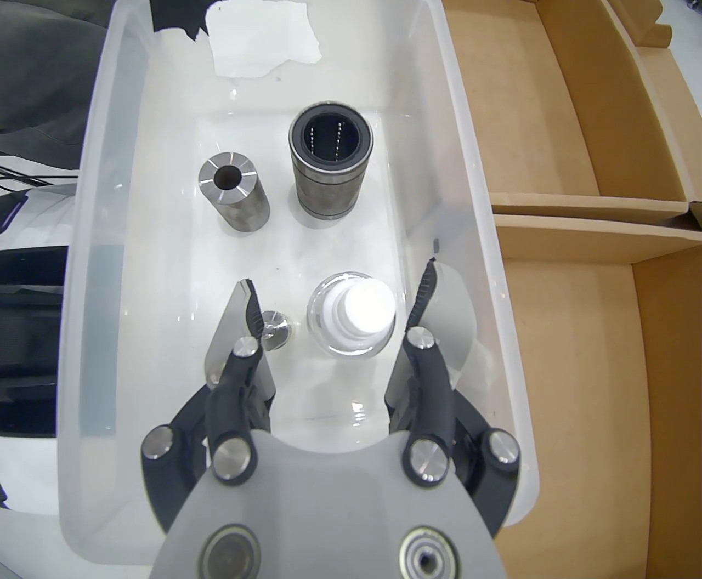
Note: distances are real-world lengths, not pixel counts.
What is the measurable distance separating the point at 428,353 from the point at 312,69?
0.749 ft

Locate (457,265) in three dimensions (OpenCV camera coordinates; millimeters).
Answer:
(64, -8, 146)

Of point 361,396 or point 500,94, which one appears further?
point 500,94

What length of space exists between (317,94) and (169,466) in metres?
0.263

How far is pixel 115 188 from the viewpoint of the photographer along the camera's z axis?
5.06 inches

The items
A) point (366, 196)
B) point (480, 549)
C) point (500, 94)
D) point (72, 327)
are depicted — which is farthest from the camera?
point (500, 94)

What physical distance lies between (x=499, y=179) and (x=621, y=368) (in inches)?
8.02

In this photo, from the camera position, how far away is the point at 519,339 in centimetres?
21.2

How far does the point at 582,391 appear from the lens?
8.20 inches

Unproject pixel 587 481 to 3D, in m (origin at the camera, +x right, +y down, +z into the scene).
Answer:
(0.206, 0.170, 0.195)

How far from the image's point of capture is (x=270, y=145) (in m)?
0.231

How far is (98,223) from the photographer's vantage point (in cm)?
11.5

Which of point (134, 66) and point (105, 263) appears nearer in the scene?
point (105, 263)

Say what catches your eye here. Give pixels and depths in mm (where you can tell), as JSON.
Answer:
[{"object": "wide dark cylinder", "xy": [330, 159]}, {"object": "narrower steel cylinder", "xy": [234, 192], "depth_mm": 168}, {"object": "small steel knob", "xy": [274, 326]}]

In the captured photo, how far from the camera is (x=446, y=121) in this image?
14.6 centimetres

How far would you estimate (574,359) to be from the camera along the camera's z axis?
21.3cm

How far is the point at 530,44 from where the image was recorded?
0.893 feet

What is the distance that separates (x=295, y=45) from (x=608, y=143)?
30.0 centimetres
